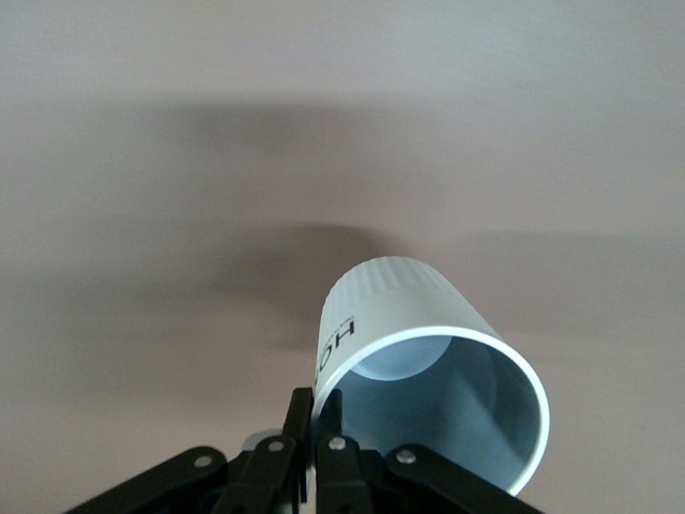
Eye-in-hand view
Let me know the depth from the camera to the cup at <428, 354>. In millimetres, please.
225 millimetres
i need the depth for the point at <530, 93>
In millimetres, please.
251 millimetres
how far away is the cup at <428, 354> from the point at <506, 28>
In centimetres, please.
19.3 centimetres
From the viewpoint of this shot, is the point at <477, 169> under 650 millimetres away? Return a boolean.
True
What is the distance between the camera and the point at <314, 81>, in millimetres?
257 millimetres
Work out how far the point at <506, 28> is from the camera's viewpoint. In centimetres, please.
23.8 centimetres
